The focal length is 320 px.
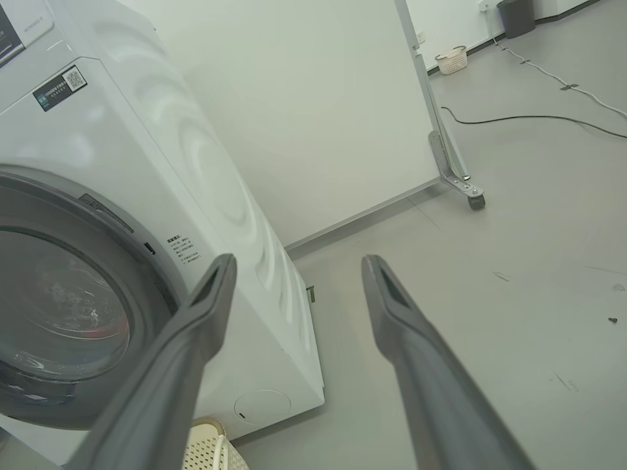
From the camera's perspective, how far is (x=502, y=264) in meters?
0.76

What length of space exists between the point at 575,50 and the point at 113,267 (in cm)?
224.2

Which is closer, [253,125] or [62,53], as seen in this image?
[62,53]

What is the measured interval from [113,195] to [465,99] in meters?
1.88

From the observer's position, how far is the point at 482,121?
145.6cm

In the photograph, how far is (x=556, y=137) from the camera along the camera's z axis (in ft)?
3.60

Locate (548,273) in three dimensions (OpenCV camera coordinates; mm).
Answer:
(477, 78, 686)

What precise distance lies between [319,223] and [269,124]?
1.177 feet

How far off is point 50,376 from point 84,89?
0.47 metres

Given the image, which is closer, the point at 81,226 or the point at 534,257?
the point at 81,226

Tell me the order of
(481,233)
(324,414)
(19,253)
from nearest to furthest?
(19,253) → (324,414) → (481,233)

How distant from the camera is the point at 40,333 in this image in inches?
19.88

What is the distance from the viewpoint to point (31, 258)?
43.2 centimetres

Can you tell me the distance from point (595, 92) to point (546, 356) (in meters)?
1.21

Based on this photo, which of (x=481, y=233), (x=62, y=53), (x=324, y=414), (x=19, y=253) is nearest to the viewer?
(x=62, y=53)

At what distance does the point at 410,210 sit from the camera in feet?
3.64

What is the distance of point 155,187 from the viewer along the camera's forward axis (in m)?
0.39

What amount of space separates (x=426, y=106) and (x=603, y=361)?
0.72 m

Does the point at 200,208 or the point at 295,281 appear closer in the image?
the point at 200,208

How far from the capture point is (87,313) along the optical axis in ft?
1.65

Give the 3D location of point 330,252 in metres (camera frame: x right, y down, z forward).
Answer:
(0.055, 0.061, 1.103)

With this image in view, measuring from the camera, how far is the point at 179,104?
548 millimetres

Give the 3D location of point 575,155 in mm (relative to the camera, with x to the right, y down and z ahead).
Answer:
(758, -230, 973)
